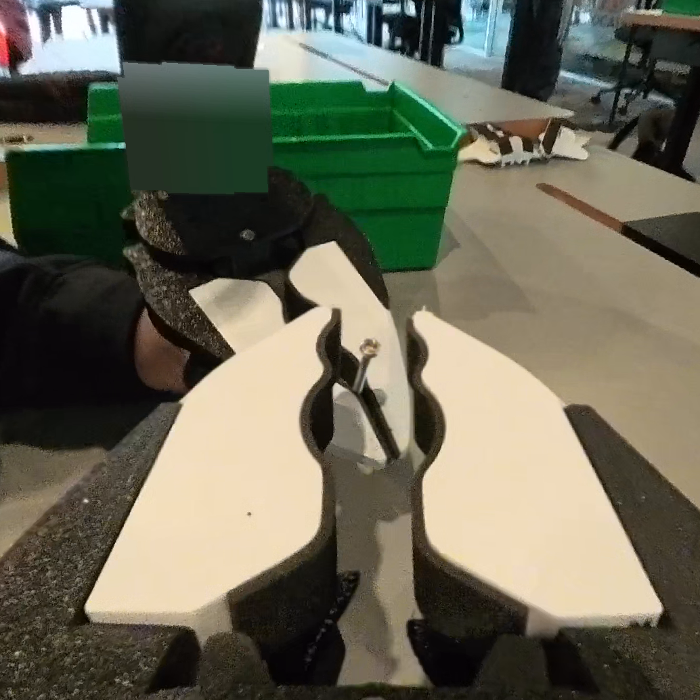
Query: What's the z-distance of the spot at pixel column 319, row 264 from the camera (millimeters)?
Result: Estimated at 216 millimeters.
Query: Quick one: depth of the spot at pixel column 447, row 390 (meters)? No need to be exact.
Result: 0.10 meters or so.
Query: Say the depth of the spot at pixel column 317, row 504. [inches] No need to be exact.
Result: I'd estimate 3 inches.
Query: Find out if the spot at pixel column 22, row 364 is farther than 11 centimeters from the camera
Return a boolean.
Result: true
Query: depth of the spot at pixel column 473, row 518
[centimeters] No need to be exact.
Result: That's 7 centimeters.
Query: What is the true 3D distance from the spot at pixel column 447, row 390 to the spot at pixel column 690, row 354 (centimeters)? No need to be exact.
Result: 30 centimeters or so.
